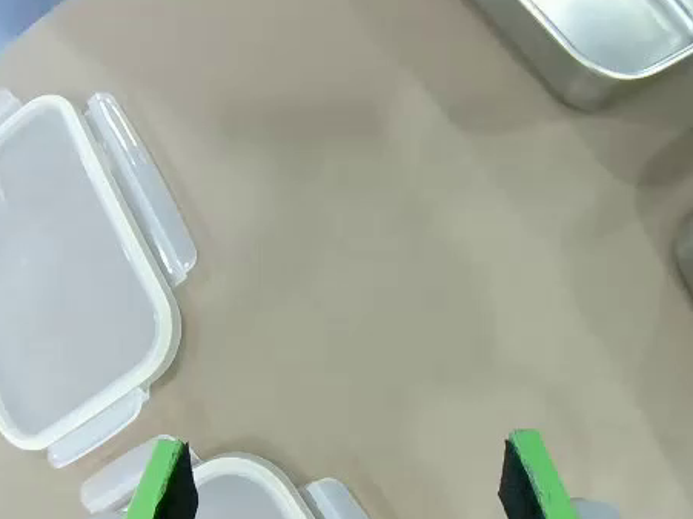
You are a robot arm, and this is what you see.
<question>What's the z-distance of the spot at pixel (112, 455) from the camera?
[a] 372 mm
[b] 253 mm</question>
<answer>[b] 253 mm</answer>
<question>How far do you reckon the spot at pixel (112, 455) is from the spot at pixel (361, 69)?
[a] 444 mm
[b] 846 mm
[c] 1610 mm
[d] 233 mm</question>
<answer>[d] 233 mm</answer>
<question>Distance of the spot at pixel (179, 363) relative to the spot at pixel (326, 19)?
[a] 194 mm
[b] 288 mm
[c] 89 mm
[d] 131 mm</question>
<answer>[a] 194 mm</answer>
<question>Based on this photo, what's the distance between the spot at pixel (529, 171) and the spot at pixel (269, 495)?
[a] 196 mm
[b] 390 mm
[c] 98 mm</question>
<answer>[a] 196 mm</answer>
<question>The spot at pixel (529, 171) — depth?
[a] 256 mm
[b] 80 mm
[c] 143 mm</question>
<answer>[a] 256 mm</answer>
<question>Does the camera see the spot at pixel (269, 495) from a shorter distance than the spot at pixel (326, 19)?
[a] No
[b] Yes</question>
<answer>[b] Yes</answer>
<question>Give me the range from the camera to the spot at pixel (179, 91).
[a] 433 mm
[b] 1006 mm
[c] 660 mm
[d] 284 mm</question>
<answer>[d] 284 mm</answer>
